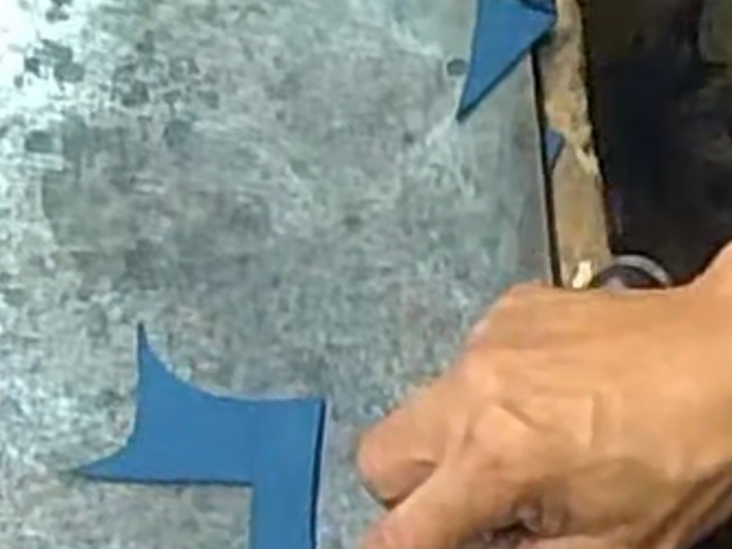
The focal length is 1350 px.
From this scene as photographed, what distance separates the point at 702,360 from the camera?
1.235ft

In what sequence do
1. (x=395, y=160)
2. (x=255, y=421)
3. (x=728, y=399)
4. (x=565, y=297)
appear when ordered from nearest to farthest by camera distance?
(x=728, y=399) < (x=565, y=297) < (x=255, y=421) < (x=395, y=160)

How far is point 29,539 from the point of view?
0.43 metres

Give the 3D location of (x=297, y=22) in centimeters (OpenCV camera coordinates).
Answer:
(-2.7, -9.8, 52.1)

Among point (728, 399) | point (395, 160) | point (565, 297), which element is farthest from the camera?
point (395, 160)

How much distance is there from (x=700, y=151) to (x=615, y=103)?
4.50 inches

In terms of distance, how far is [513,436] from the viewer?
369mm

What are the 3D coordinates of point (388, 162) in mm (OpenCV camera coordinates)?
(8, -41, 496)

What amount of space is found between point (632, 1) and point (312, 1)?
1.26m

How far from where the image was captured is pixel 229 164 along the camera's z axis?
494 millimetres

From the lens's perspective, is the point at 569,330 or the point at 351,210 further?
the point at 351,210

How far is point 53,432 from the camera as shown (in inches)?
17.51

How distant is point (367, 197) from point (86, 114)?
0.11 metres

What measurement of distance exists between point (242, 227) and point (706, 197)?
3.951ft

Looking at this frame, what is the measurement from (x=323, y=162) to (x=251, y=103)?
1.49 inches

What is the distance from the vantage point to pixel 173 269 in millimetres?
476

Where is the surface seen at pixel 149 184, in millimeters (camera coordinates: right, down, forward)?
(-79, -33, 489)

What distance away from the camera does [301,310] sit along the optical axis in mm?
470

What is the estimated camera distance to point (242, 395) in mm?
455

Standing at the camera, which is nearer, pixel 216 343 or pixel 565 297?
pixel 565 297

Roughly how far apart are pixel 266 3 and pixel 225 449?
18.4 centimetres

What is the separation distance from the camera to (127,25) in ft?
1.72
